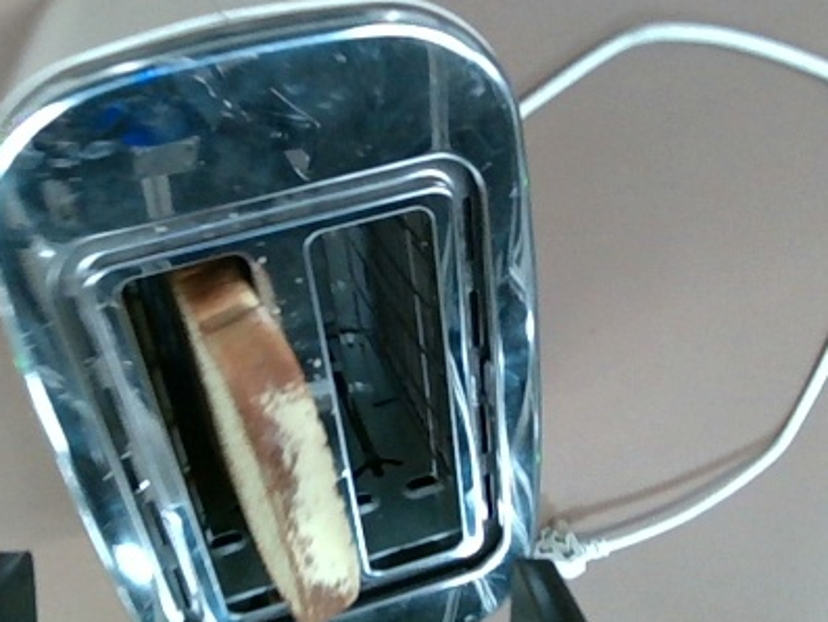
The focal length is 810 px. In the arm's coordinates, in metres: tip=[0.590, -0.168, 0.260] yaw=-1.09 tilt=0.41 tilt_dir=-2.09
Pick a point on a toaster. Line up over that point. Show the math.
Toaster: at (226, 132)
Going straight down, the gripper lands at: (251, 451)
Error right in the picture ≈ 0.003 m
Error up in the picture ≈ 0.071 m
Picture right, in the arm's axes = (cos(yaw), sin(yaw)) = (cos(-1.09), sin(-1.09)) = (0.462, -0.887)
Picture up, in the arm's axes = (-sin(yaw), cos(yaw)) = (0.887, 0.462)
Move = error right × picture right + error up × picture up = 0.003 × (0.462, -0.887) + 0.071 × (0.887, 0.462) = (0.064, 0.030) m
Goal = tip + move = (0.590, -0.168) + (0.064, 0.030) = (0.654, -0.138) m
Distance to move = √(0.064² + 0.030²) = 0.071 m
Lined up already (within 0.02 m)? 0.071 ≥ 0.02, so no
